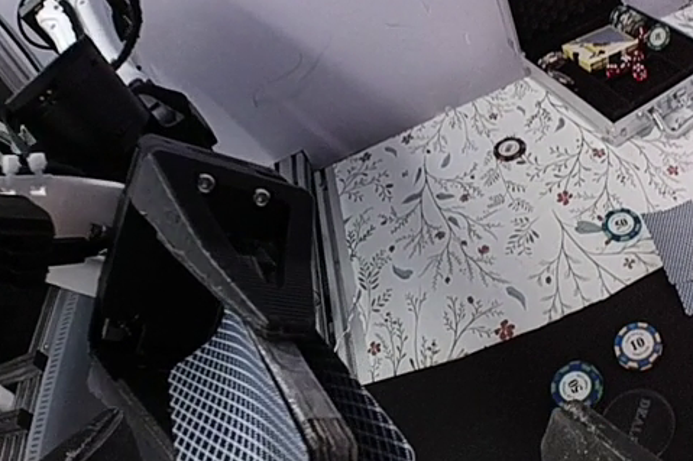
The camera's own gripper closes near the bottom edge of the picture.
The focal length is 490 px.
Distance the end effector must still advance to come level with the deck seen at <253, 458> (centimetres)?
0.5cm
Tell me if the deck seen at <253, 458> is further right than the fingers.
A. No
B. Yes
A.
